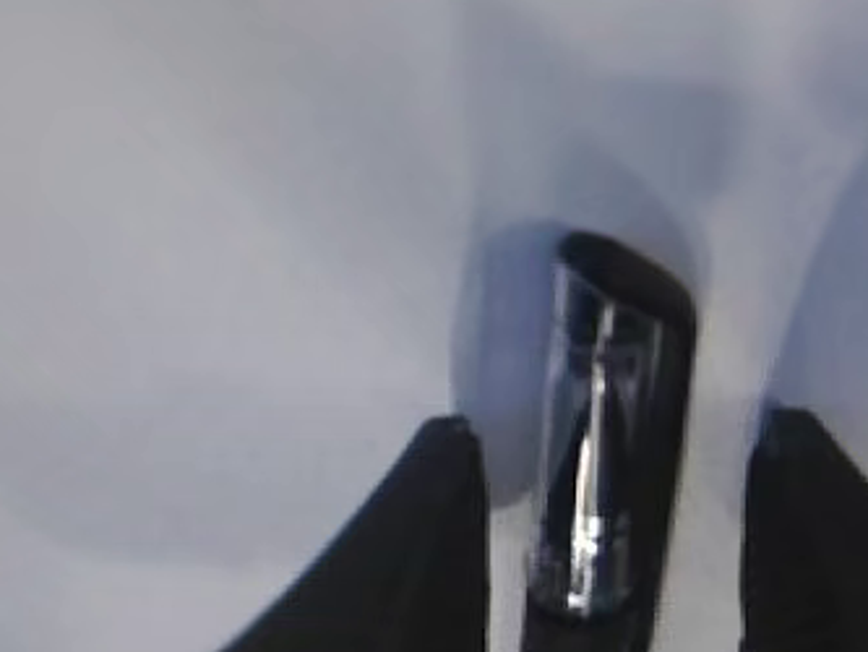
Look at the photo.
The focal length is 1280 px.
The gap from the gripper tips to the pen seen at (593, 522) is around 0.7 centimetres.
